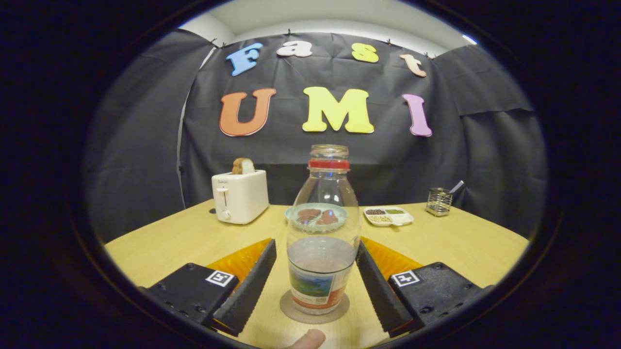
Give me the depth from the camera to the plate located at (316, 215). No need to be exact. 11 cm.
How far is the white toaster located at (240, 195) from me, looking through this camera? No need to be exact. 42 cm.
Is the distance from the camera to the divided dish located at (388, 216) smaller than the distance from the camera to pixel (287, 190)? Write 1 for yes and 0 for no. 1
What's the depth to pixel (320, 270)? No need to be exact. 11 cm.
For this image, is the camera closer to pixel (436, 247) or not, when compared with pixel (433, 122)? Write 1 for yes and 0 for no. 1
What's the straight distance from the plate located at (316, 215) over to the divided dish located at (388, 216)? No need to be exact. 43 cm.
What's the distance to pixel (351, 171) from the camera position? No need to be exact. 71 cm.
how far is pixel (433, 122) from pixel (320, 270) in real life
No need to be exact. 104 cm.
